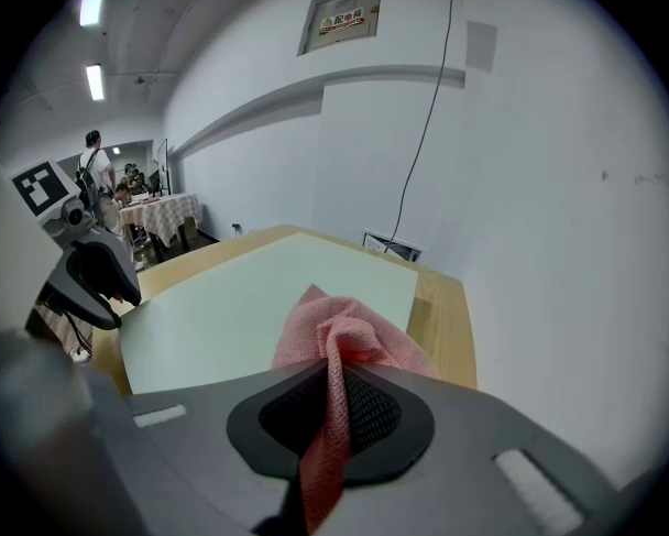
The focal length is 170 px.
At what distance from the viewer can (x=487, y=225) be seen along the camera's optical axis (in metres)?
0.30

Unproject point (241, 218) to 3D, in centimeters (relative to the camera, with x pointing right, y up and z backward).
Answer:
(-93.3, 50.4, -152.0)

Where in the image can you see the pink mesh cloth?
(339, 318)

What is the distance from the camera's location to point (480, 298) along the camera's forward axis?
234 millimetres

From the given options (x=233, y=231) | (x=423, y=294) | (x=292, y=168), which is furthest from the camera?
(x=233, y=231)

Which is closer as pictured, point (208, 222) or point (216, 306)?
point (216, 306)

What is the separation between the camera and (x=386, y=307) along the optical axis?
0.17 m

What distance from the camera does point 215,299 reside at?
0.488 feet

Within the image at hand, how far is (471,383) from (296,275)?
264mm

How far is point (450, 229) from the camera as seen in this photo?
59.6 cm

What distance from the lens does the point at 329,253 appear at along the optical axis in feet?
0.88

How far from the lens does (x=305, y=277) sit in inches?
8.00

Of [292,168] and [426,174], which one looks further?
[292,168]

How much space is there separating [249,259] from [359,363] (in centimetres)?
20.5

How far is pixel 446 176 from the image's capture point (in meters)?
0.53

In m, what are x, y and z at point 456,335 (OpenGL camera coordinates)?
(0.192, -0.104, -0.215)

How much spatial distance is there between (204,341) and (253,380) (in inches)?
3.04

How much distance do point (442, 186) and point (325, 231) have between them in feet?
2.08
